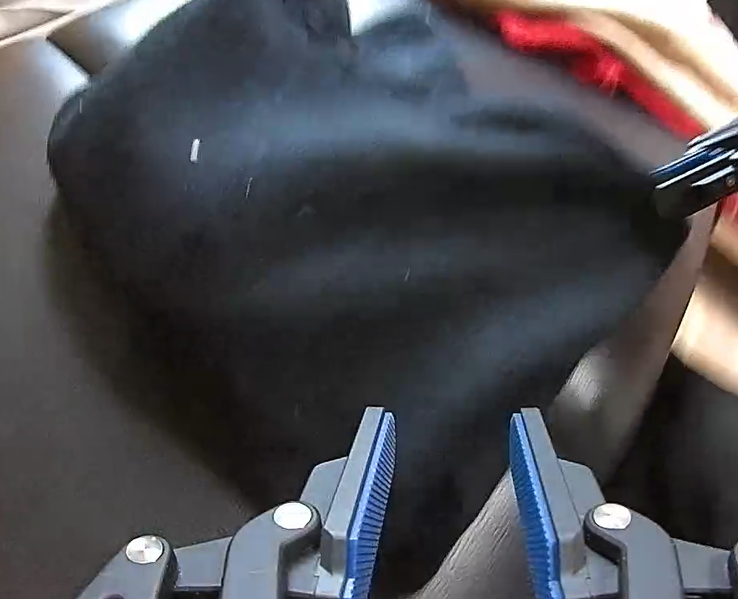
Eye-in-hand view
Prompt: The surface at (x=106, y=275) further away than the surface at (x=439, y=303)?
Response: Yep.

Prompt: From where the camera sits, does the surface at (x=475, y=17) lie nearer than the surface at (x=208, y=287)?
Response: Nope.

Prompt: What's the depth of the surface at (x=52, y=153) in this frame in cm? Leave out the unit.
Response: 18.6

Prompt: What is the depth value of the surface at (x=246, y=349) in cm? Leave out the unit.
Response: 16.3

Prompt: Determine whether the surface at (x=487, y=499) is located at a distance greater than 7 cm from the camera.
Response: Yep.

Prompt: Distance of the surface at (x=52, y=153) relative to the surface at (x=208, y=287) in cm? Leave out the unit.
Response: 11.2

